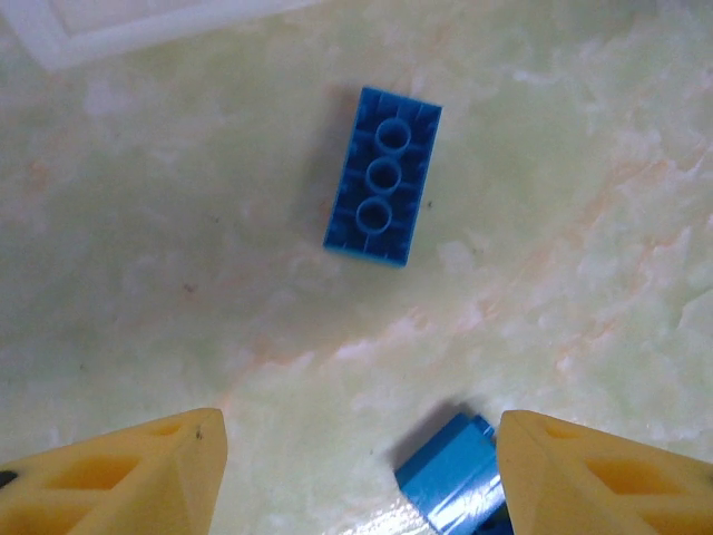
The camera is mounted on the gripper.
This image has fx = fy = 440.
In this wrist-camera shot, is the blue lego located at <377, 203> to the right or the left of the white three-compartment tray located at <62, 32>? Right
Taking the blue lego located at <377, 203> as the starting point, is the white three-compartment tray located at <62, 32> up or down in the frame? Up
